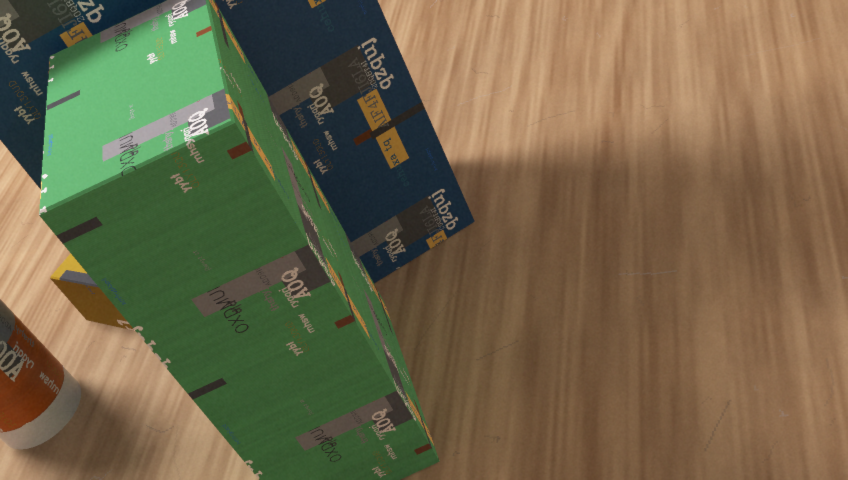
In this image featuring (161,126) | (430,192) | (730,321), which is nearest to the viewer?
(161,126)

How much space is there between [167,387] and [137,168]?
8.82 inches

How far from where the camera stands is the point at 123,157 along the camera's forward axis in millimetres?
294

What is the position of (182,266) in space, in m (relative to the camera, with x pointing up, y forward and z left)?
(-0.008, 0.312, 0.075)

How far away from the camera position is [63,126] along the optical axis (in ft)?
1.052

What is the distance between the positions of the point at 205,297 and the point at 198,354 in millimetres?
24

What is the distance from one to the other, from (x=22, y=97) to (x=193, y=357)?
121 mm

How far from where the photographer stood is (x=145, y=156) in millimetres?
290

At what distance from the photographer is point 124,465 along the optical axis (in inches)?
18.15

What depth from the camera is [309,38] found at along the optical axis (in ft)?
1.336

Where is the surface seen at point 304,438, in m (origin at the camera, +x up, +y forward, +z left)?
(-0.073, 0.373, 0.044)

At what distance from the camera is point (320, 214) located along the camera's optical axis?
15.22 inches

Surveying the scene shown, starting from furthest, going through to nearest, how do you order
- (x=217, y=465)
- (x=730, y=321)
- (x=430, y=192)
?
(x=430, y=192)
(x=217, y=465)
(x=730, y=321)

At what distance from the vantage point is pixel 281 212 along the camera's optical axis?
0.310 meters

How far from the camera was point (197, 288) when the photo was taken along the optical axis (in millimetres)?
319

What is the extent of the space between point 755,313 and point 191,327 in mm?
218

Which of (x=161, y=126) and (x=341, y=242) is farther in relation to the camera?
(x=341, y=242)

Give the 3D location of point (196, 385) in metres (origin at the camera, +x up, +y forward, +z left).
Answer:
(-0.049, 0.343, 0.077)

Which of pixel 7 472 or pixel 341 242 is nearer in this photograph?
pixel 341 242

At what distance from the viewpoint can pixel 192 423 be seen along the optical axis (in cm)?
46.5

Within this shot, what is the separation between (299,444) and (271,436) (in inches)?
0.48

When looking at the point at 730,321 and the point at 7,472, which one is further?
the point at 7,472

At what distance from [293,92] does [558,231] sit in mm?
140
